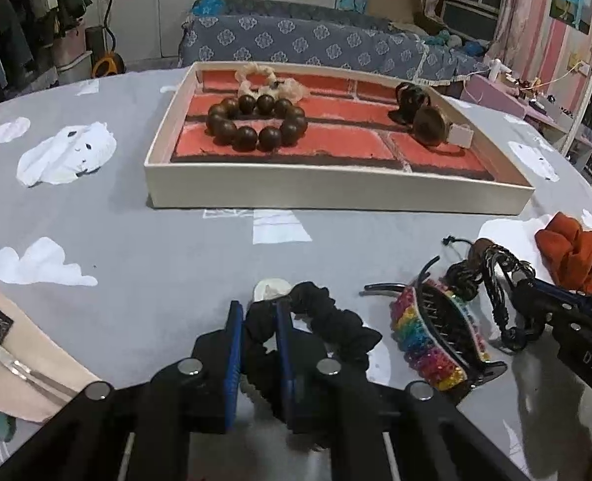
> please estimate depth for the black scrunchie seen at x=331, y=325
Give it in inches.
The black scrunchie seen at x=331, y=325 sits about 5.0 inches away.
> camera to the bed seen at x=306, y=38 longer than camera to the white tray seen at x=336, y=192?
Yes
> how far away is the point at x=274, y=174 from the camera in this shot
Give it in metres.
Around 0.182 metres.
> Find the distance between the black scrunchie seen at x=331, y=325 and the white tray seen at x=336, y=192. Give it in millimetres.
It's about 100 millimetres.
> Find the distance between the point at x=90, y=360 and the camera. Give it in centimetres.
Somewhere near 11.3 centimetres.
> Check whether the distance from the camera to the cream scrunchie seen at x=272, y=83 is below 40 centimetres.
Yes
